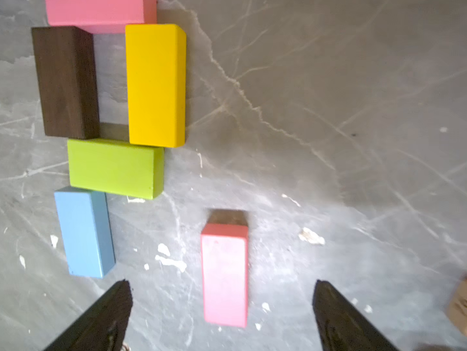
sideways move needed to align with the loose pink block at (225, 276)?
right: 0.4 centimetres
Is the gripper going to be short of the blue block at (84, 232) even after moving 10 centimetres in the direction it points?
[A] No
[B] Yes
[A]
distance from camera to the loose pink block at (225, 276)?
[A] 23.4 centimetres
[B] 13.7 centimetres
[B]
Must the end effector translate rightward to align with the blue block at (84, 232)?
[A] No
[B] Yes
[A]
